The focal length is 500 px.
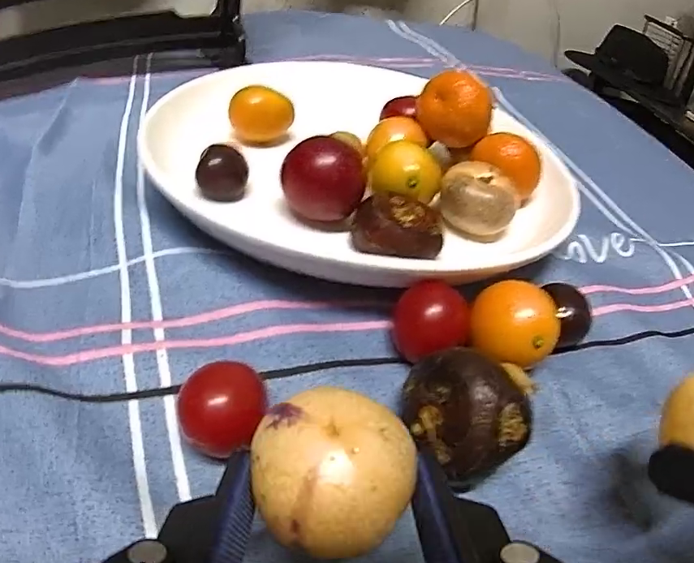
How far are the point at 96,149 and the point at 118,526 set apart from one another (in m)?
0.237

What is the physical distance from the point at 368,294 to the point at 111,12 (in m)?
0.995

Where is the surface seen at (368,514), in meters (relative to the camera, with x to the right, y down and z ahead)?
(0.005, 0.048, 0.095)

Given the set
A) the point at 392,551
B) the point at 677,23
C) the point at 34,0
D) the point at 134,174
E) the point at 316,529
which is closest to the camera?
the point at 316,529

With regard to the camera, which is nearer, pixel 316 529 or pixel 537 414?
pixel 316 529

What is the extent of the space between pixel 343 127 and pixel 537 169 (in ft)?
0.441

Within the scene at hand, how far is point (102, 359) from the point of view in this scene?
0.562 ft

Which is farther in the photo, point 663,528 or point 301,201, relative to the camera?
point 301,201

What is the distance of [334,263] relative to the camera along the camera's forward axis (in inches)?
7.26

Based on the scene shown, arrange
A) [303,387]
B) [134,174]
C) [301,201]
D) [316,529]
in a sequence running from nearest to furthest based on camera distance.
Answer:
1. [316,529]
2. [303,387]
3. [301,201]
4. [134,174]

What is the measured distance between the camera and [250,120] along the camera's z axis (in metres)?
0.284

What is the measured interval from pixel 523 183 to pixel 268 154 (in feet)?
0.494

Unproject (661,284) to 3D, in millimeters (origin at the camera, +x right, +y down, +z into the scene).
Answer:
(191, -3, 260)

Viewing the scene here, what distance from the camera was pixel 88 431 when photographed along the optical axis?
14.9 centimetres

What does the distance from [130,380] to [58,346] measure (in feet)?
0.120

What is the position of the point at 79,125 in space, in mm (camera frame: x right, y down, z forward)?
(-187, -116, 307)

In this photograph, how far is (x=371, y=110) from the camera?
1.164 feet

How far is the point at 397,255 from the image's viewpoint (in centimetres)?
21.4

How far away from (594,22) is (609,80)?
0.994ft

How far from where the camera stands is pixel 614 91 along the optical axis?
44.45 inches

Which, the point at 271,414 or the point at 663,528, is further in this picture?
the point at 663,528

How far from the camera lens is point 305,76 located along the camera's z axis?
0.355m

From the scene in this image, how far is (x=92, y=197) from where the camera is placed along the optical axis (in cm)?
24.0
